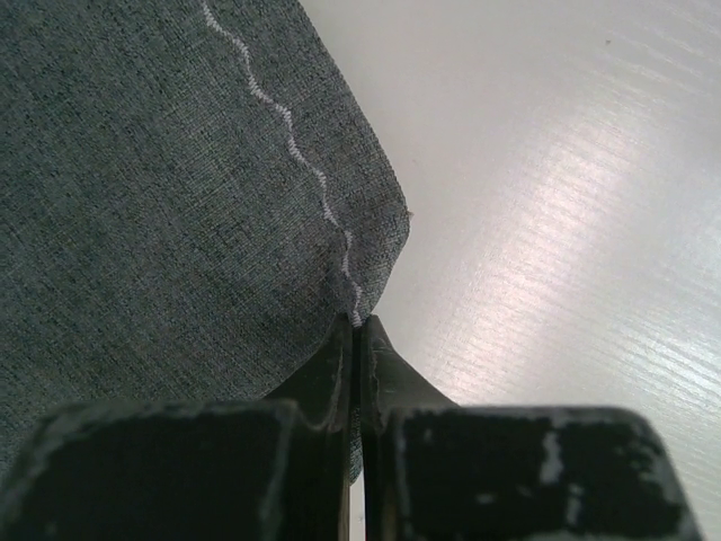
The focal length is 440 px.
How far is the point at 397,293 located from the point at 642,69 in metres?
0.104

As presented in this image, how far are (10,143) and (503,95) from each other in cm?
15.3

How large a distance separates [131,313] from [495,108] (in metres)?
0.135

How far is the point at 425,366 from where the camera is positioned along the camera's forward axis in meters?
0.155

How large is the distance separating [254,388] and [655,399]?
0.479 feet

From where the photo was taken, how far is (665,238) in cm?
14.7

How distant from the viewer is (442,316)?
151 millimetres

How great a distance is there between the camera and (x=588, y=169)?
5.57 inches

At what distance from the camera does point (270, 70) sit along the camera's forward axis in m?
0.130

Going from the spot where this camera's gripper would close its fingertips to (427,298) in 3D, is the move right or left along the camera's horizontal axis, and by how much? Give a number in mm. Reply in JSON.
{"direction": "right", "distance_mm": 24}

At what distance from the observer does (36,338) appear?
144 mm

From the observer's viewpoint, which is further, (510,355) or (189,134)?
(510,355)

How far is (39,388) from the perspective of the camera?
0.147m

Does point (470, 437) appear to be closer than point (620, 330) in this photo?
Yes

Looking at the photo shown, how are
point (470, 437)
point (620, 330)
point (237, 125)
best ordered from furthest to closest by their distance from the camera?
point (620, 330), point (237, 125), point (470, 437)

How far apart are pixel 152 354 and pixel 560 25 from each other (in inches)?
6.58

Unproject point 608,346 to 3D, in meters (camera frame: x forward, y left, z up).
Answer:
(0.155, -0.088, -0.027)

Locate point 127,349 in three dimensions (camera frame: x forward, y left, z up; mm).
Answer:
(146, 79, -26)

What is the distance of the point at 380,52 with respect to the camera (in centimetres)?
13.3

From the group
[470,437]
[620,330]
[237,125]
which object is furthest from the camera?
[620,330]

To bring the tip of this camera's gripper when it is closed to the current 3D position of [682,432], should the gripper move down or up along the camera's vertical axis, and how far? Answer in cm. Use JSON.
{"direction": "down", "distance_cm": 4.2}

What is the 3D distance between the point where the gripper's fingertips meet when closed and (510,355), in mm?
56

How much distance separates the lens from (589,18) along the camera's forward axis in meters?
0.132

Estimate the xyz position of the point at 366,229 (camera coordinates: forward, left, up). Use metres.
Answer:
(0.137, -0.001, 0.013)

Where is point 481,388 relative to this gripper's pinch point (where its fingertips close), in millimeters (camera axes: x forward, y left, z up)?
(8, -45, -24)

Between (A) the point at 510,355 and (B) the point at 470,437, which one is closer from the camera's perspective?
(B) the point at 470,437

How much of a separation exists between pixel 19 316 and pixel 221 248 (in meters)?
0.071
